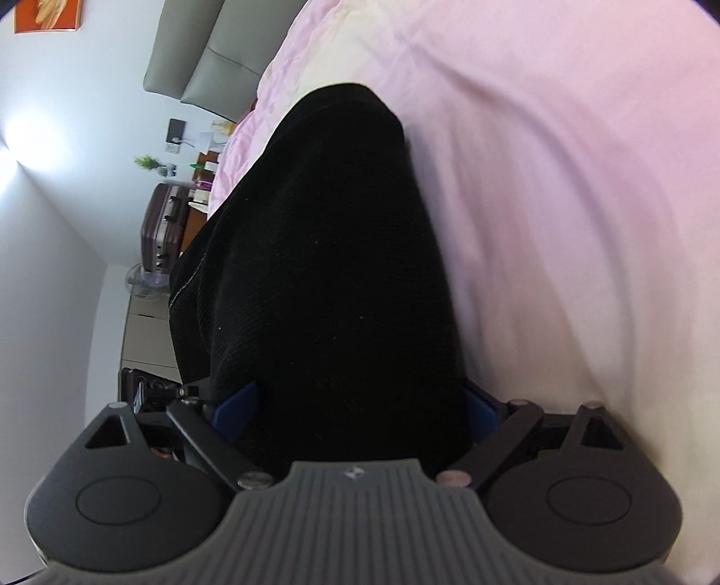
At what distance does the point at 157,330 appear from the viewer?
9.659 feet

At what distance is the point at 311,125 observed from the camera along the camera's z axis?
14.9 centimetres

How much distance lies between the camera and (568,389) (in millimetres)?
99

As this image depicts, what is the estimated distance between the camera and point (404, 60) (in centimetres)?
18.3

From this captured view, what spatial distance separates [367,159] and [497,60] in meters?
0.082

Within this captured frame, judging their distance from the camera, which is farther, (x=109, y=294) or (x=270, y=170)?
(x=109, y=294)

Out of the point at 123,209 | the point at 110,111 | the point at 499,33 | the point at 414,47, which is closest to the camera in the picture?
the point at 499,33

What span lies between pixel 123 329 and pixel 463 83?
3534 millimetres

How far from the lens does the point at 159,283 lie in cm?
263.6

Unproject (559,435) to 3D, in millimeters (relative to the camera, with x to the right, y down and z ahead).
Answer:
(55, 36, 74)

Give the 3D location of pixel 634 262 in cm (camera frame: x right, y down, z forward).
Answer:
(8.1, -1.1, 7.3)

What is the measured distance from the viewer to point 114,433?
0.070 m

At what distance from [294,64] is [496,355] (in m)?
0.546

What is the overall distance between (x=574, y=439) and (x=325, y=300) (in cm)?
10.5

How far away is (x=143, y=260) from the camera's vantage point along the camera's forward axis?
203.9 centimetres

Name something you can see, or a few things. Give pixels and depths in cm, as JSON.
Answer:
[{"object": "duvet", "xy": [562, 179], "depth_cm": 9.8}, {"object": "pants", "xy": [324, 269], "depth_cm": 13.8}, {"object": "suitcase", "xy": [160, 224], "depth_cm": 176.8}, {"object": "grey headboard", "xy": [202, 59], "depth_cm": 92.4}]

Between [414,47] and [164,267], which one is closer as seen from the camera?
[414,47]

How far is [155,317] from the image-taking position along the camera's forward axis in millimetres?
2958
